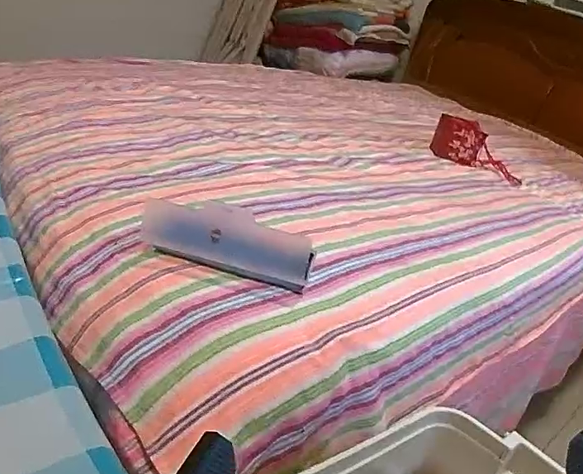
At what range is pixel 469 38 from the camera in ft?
7.60

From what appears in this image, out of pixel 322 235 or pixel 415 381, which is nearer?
pixel 415 381

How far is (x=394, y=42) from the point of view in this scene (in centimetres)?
263.6

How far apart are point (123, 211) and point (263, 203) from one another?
0.543 ft

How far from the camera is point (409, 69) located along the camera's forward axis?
8.571 feet

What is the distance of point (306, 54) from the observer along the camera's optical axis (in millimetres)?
2640

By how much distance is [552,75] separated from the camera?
197.3cm

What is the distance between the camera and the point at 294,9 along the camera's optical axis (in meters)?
2.70

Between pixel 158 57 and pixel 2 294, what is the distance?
2.71 metres

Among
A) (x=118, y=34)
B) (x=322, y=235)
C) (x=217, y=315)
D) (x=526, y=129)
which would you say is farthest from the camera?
(x=118, y=34)

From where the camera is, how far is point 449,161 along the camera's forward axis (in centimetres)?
107.8

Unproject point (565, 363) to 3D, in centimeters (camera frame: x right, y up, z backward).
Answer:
(58.6, -26.5, -95.7)

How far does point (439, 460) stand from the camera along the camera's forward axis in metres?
0.33

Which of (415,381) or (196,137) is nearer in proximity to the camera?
(415,381)

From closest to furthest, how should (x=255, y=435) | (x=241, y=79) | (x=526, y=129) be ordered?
(x=255, y=435), (x=241, y=79), (x=526, y=129)

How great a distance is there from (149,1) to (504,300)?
2.68m

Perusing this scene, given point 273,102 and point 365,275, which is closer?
point 365,275

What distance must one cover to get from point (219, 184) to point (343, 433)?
34.9 centimetres

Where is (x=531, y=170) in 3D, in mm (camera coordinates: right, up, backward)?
(639, 195, -1265)

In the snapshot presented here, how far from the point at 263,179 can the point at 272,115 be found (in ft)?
1.51

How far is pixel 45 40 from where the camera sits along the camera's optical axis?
230.6 centimetres

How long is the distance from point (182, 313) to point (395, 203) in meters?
0.41

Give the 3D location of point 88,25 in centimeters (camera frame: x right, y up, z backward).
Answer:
(-113.1, 114.7, -242.8)
